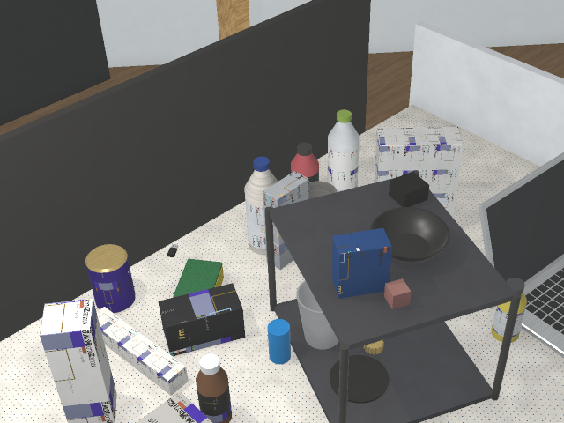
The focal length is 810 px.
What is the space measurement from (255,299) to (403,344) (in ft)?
0.943

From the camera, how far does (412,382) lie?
1324 mm

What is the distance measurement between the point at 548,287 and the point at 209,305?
2.039 feet

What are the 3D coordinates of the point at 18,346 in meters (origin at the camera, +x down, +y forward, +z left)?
(0.238, 1.423, 0.463)

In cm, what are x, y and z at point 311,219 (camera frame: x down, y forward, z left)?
(1.4, 130.3, -4.8)

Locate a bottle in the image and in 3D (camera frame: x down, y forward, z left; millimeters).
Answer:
[213,389], at (269, 1218, 103)

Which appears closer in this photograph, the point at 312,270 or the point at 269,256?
the point at 312,270

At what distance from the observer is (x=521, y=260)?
146.2cm

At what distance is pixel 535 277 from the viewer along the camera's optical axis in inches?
59.00

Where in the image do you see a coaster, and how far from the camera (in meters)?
(361, 379), 1.326 meters

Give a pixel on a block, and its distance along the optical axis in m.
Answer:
(409, 189), 1.307 m

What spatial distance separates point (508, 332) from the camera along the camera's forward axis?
1.202m

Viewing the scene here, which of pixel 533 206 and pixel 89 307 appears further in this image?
pixel 533 206

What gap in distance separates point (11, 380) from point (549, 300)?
95.2cm

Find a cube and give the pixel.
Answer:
[397, 293]

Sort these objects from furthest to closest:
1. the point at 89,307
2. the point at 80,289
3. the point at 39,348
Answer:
the point at 80,289
the point at 39,348
the point at 89,307

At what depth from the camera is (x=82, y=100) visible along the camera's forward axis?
1547 millimetres

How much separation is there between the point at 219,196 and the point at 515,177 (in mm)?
680

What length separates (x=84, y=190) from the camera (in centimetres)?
163.2

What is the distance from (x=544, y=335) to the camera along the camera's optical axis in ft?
4.567

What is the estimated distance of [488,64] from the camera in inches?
69.70
